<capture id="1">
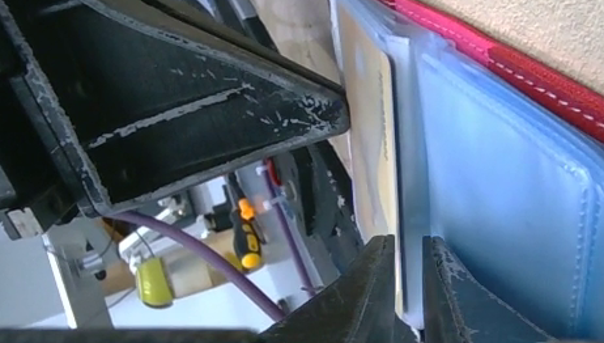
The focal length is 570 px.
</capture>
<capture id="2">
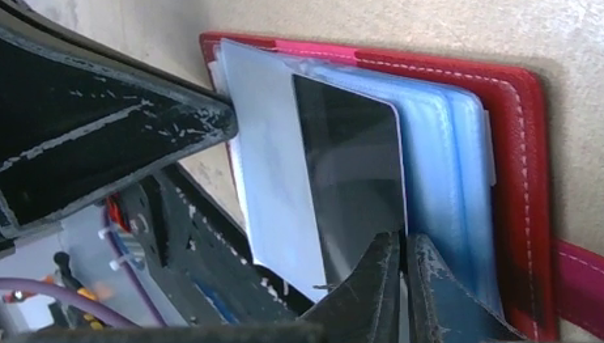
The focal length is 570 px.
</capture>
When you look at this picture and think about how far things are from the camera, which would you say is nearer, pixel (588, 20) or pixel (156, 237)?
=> pixel (588, 20)
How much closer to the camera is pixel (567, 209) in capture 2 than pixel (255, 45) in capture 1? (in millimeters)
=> 74
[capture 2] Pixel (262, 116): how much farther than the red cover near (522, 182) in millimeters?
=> 89
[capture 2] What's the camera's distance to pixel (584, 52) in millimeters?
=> 99
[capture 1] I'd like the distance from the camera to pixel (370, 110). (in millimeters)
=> 158
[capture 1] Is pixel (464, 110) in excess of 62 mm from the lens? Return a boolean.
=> True
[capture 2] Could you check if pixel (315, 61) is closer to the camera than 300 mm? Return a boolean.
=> True
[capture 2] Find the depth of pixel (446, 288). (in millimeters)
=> 98
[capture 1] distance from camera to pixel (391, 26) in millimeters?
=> 133
